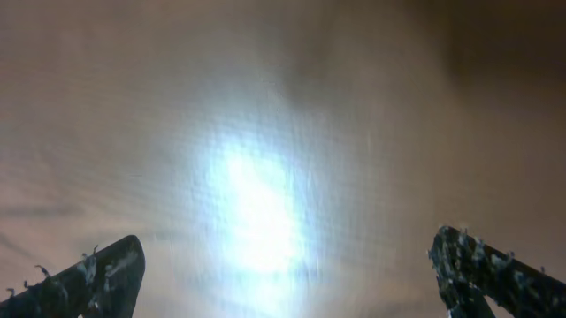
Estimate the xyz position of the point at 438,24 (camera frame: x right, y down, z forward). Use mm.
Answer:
(78, -66, 141)

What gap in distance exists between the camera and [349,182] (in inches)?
6.96

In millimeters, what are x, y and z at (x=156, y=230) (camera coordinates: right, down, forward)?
(-94, 56, 217)

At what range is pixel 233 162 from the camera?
186 mm

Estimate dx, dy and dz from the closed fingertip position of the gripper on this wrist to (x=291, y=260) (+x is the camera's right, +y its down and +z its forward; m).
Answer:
(0.008, 0.038, 0.109)

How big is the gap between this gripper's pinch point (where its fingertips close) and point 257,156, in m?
0.10

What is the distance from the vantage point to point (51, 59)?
7.22 inches

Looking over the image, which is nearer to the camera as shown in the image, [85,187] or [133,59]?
[133,59]

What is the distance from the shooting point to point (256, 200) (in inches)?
7.58

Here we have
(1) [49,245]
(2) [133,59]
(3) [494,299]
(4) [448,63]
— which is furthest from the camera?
(1) [49,245]

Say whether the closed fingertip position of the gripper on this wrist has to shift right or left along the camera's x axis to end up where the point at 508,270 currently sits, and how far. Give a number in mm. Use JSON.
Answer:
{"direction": "right", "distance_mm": 54}

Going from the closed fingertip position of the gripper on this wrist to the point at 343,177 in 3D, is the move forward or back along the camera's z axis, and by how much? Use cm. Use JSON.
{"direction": "forward", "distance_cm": 8.2}

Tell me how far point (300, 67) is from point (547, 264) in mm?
190

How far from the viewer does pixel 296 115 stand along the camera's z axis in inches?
6.63

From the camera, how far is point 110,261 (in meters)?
0.08

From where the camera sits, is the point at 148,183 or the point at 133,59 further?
the point at 148,183

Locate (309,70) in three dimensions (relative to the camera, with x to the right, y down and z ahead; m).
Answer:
(0.016, -0.049, 0.159)

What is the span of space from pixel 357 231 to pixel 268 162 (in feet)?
0.24

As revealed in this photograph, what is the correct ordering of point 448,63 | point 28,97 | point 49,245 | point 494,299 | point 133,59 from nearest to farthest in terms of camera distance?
point 494,299 < point 448,63 < point 133,59 < point 28,97 < point 49,245

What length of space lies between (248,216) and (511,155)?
0.527 feet

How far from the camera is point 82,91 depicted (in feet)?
0.61

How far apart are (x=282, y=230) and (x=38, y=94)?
0.19m

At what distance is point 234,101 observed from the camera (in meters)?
0.17

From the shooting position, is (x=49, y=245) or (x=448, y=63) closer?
(x=448, y=63)

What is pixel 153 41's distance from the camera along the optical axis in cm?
16.8

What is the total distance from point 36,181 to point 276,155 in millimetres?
193

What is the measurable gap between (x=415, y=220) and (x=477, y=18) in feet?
0.38
